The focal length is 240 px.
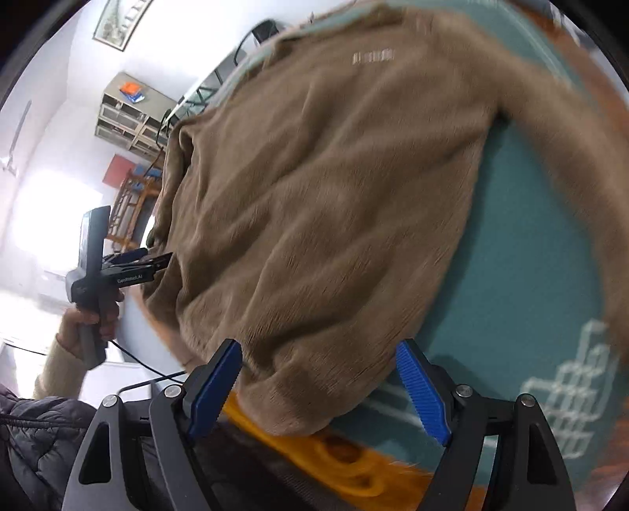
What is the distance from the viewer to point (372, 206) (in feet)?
0.45

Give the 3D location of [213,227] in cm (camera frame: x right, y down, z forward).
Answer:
(-10.3, -4.9, 22.5)

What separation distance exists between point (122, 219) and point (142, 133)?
4.491ft

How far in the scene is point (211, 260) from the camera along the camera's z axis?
22.1 centimetres

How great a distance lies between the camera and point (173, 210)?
13.61 inches

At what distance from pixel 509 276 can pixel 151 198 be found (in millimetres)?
3698

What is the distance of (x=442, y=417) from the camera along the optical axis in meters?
0.06

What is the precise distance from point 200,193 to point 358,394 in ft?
0.97

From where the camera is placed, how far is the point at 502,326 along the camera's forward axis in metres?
0.10

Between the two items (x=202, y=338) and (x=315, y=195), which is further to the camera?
(x=202, y=338)

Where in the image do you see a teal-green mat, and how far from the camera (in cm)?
(523, 252), 10.3 cm

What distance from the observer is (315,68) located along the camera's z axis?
0.22 m

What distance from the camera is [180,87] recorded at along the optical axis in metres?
2.07

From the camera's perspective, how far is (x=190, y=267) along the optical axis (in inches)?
8.94

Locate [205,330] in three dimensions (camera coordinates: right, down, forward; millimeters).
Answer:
(-103, 50, 207)

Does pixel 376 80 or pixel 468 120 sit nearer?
pixel 468 120

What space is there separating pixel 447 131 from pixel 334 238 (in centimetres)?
10.3

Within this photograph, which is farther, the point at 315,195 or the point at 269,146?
the point at 269,146
